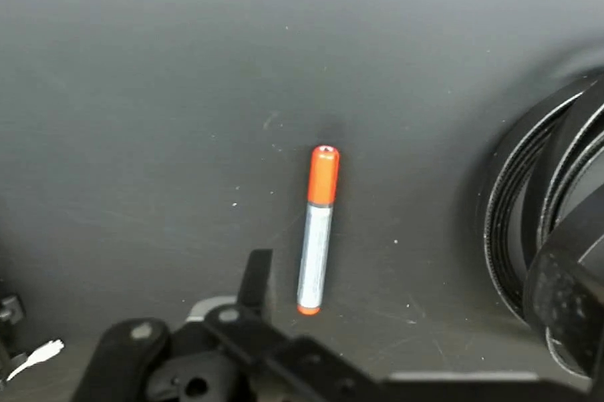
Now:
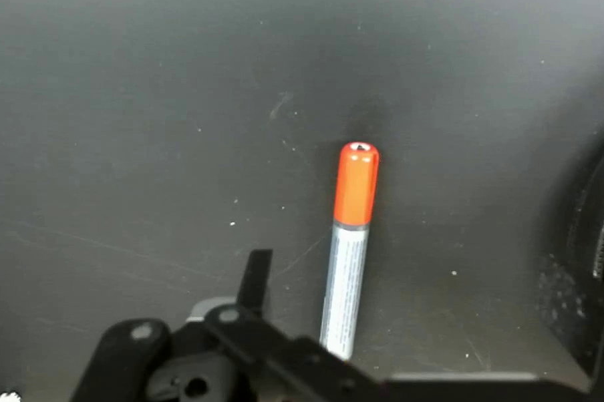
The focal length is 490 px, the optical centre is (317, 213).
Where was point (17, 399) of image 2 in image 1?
[60, 345]
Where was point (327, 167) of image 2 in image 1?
[302, 163]
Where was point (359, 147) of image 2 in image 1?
[325, 149]
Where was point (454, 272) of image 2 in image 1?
[395, 241]
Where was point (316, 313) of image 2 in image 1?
[295, 269]
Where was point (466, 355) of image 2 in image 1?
[406, 305]
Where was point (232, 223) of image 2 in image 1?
[234, 204]
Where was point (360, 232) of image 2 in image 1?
[326, 209]
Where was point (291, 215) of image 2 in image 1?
[277, 198]
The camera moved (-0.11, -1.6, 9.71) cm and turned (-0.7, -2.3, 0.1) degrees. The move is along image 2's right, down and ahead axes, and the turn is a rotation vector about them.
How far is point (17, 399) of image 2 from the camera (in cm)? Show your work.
Same point in image 1: (60, 345)
Lens distortion: small
Without the rotation = (60, 345) rotated by (0.7, 2.3, -0.1) degrees = (86, 336)
Disparity in x = 86 - 17 = 69 px
Pixels from centre = 86 - 317 = -231 px
Depth = (focal length * move right - pixels from centre * move ahead) / disparity = (490 * (-0.11) - (-231) * 9.71) / 69 = (-53.9 - (-2243.01)) / 69 = 2189.11 / 69 = 31.7 cm
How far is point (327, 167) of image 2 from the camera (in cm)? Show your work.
Same point in image 1: (302, 163)
Lens distortion: small
Without the rotation = (302, 163) rotated by (0.7, 2.3, -0.1) degrees = (322, 157)
Disparity in y = 157 - 167 = -10 px
Pixels from centre = 157 - 213 = -56 px
Depth = (focal length * move down - pixels from centre * move ahead) / disparity = (490 * (-1.6) - (-56) * 9.71) / (-10) = (-784 - (-543.76)) / (-10) = -240.24 / (-10) = 24.0 cm
